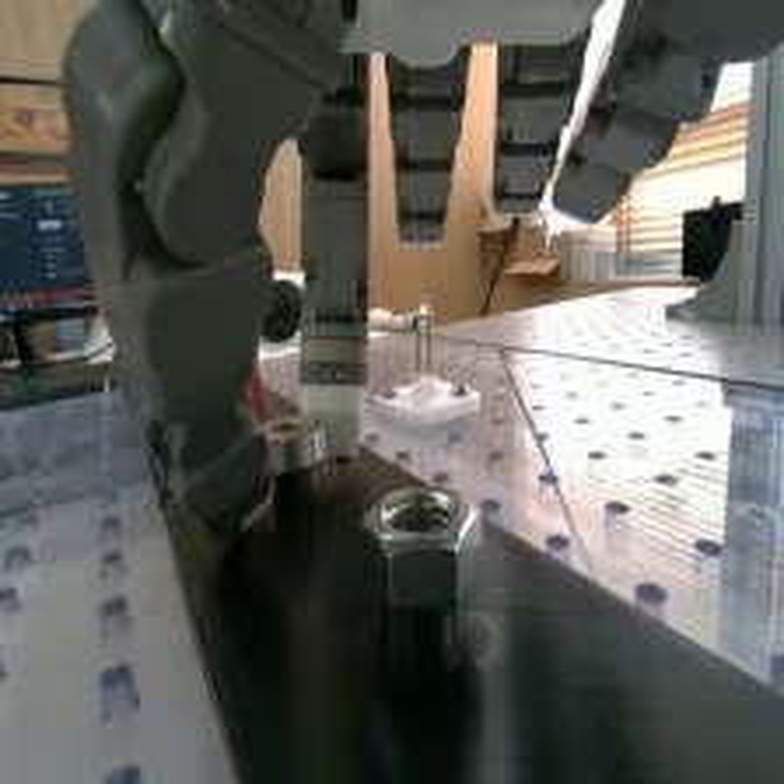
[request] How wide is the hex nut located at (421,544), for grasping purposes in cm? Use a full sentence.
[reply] The true width of the hex nut located at (421,544) is 1.9cm.
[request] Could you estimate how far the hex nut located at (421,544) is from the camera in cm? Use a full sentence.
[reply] The hex nut located at (421,544) lies at roughly 7.6cm from the camera.
